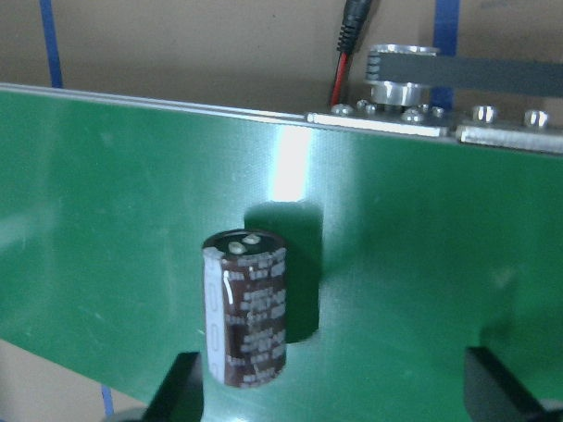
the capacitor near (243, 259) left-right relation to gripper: left
